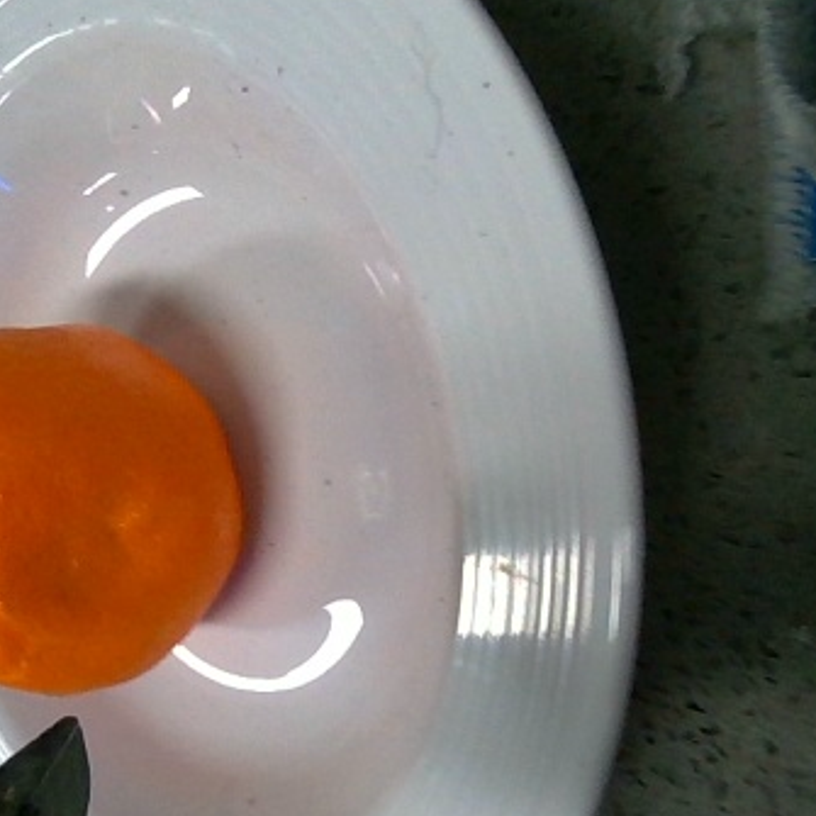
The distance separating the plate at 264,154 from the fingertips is 12 centimeters.
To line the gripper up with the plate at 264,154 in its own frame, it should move 3 centimeters left and 4 centimeters up.
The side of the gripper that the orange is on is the left.
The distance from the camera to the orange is 16 centimeters.
